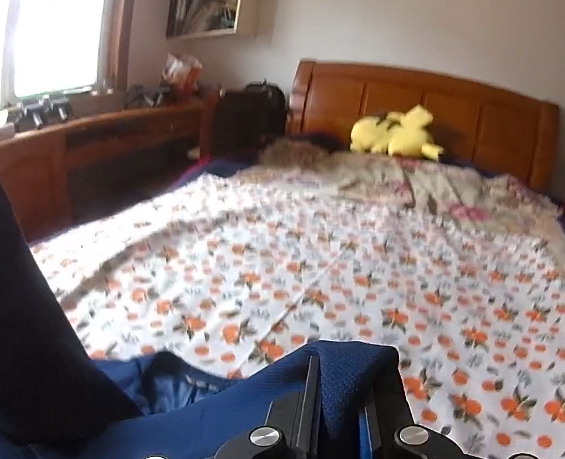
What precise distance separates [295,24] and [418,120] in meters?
1.032

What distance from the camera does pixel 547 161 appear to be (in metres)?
1.497

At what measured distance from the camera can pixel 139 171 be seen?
1.732m

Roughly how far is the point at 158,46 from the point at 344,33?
1.209m

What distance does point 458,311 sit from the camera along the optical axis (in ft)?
1.913

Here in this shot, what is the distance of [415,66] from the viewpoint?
1.789m

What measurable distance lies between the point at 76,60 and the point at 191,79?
0.755 meters

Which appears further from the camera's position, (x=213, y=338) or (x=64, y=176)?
(x=64, y=176)

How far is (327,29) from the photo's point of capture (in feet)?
6.355

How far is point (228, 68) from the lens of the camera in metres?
2.287

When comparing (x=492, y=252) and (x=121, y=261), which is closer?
(x=121, y=261)

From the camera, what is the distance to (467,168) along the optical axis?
4.905 feet

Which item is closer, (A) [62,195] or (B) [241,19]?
(A) [62,195]

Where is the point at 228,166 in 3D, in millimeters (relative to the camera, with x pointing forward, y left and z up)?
(1473, 225, 263)

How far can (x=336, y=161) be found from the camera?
5.478ft

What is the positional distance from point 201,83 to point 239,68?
324mm

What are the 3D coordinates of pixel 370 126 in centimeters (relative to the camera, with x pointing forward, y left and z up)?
(173.0, -42.7, 53.1)

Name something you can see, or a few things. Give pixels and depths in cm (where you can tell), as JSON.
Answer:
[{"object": "orange-print sheet", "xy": [398, 300], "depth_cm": 62.0}, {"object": "garment", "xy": [199, 440]}]
